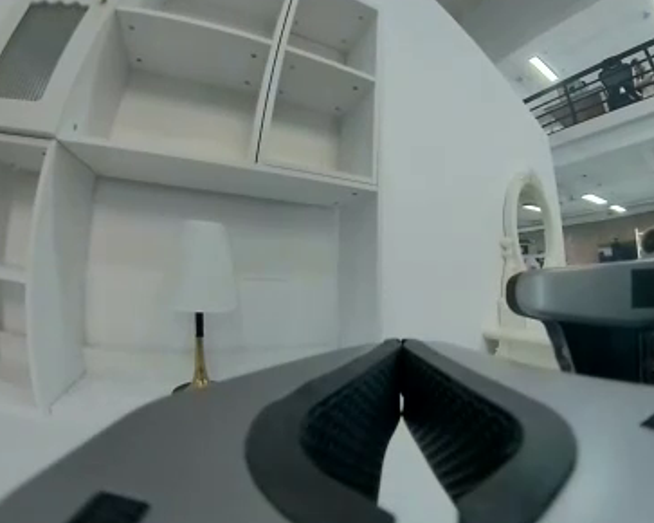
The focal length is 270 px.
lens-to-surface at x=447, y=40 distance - 1.05m
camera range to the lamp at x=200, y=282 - 0.53m
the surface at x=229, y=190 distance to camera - 0.70m
